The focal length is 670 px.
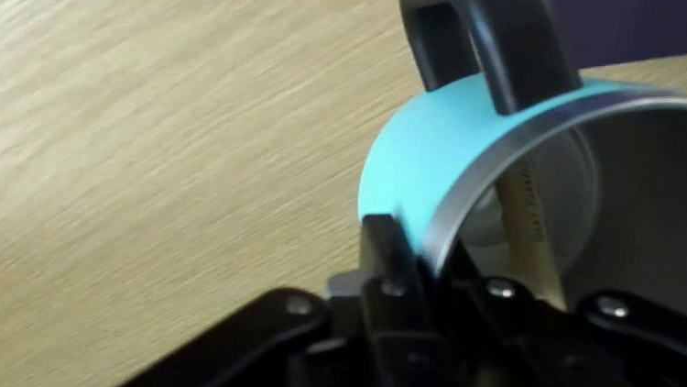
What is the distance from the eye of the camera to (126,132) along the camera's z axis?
363mm

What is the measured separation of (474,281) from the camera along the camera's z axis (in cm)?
13.7

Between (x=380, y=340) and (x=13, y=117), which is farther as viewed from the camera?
(x=13, y=117)

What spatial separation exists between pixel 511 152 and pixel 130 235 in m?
0.290

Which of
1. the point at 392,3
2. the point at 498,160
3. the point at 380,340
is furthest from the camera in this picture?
the point at 392,3

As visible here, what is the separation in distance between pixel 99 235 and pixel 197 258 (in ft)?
0.191

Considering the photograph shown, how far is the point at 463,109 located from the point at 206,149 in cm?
22.6

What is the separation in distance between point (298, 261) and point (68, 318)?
145 mm

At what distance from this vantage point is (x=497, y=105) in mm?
154

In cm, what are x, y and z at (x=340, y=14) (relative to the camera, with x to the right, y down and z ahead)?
(-0.2, -9.3, 34.8)

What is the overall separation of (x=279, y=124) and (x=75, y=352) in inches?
7.63

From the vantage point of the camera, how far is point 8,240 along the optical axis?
0.381 m

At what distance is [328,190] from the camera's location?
1.262 ft

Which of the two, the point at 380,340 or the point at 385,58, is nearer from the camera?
the point at 380,340

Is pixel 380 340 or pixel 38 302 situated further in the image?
pixel 38 302

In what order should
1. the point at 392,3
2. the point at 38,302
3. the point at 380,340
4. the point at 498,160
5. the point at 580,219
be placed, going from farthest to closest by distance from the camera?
the point at 38,302, the point at 392,3, the point at 580,219, the point at 498,160, the point at 380,340

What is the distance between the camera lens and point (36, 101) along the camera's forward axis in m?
0.353

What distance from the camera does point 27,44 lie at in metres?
0.342

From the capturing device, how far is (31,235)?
1.247ft

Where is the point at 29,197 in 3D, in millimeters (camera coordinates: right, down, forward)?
(-179, 2, 372)

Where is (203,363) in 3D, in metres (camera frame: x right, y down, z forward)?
(-0.022, 0.026, 0.103)

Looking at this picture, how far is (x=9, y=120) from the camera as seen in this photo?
35.7 cm

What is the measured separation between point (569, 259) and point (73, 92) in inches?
10.40
